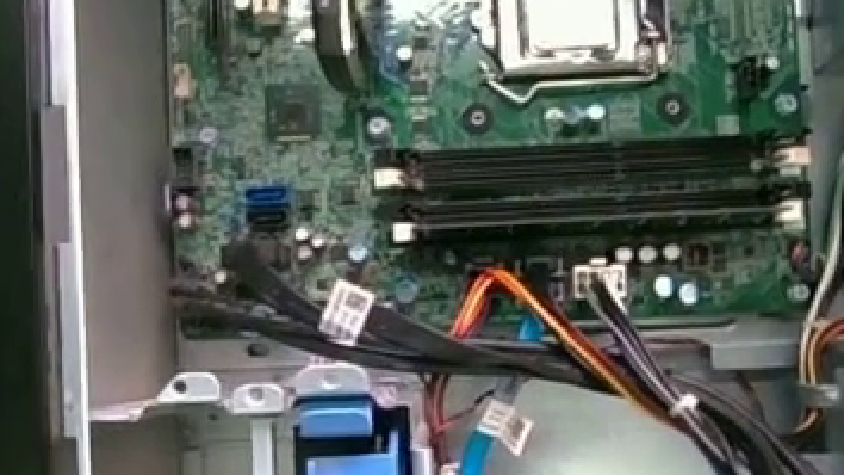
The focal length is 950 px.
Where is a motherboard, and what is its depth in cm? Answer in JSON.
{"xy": [480, 10], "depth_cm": 36.7}
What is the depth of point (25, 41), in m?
0.212
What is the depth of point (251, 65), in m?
0.370
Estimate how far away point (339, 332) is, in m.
0.299
